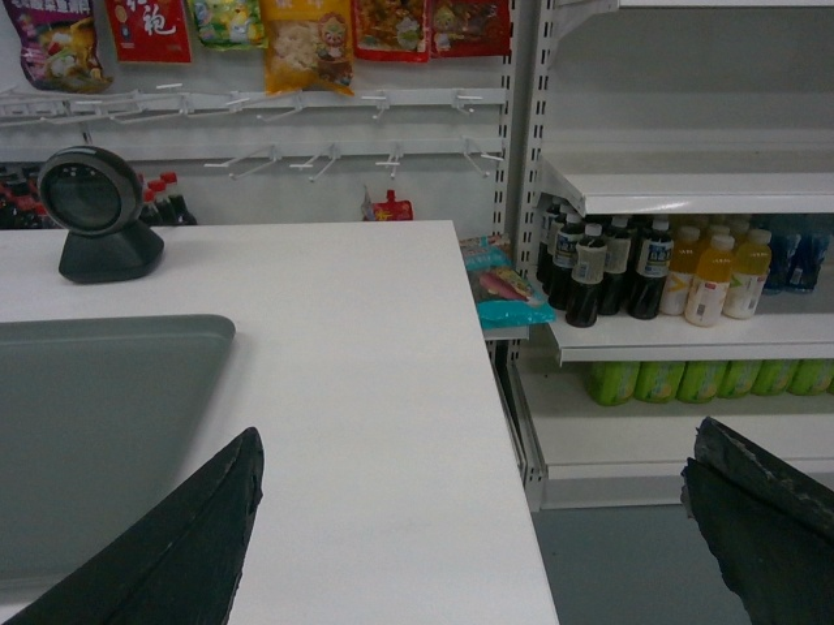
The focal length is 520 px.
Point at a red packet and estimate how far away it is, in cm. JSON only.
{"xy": [147, 29], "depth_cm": 96.7}
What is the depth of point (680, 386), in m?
1.24
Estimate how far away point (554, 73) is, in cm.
108.9
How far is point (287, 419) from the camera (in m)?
0.37
